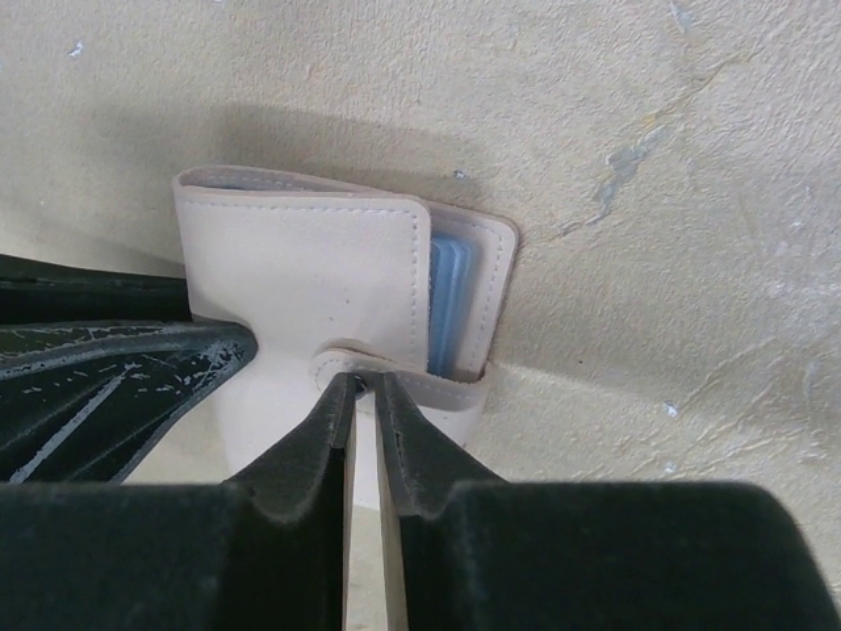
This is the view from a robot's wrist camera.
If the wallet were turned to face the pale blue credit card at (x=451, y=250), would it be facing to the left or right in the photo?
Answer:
right
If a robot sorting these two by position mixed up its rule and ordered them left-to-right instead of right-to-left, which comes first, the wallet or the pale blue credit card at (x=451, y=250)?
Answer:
the wallet
